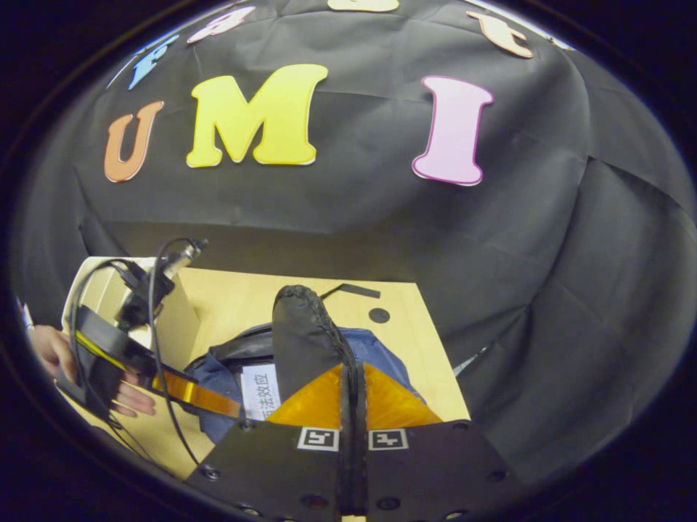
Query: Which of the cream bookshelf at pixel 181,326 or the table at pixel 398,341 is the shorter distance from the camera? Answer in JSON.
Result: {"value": "cream bookshelf"}
